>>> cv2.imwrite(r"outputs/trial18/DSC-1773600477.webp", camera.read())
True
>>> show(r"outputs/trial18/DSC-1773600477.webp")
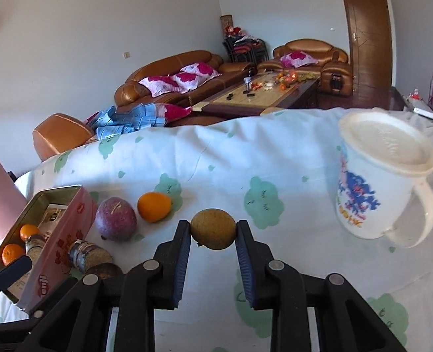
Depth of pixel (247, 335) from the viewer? About 117 millimeters
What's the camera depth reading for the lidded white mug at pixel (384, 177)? About 108 millimeters
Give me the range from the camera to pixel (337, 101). About 2414 millimeters
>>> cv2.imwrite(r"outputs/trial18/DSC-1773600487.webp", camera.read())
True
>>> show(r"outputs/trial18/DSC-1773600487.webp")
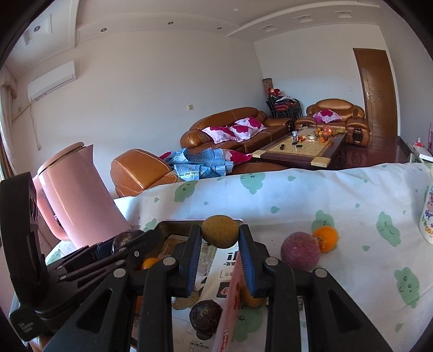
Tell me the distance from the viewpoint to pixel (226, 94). About 3067 millimeters
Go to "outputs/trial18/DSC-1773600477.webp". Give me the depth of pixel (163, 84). About 2163 millimeters
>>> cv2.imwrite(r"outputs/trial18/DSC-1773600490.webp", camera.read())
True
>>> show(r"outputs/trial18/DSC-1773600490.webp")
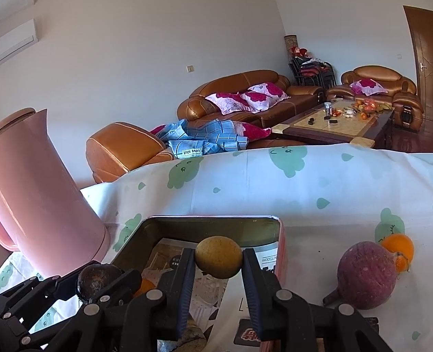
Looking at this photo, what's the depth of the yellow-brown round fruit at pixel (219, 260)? About 105 millimeters
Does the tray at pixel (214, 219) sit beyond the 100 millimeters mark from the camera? Yes
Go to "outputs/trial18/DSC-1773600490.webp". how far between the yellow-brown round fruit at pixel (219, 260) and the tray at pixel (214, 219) About 91 millimeters
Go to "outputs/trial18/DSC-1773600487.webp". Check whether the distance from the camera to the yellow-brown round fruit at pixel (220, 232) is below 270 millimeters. Yes
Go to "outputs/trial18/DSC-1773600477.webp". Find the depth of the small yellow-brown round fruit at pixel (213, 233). About 109 millimeters
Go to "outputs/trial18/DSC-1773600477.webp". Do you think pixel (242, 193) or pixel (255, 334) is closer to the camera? Pixel (255, 334)
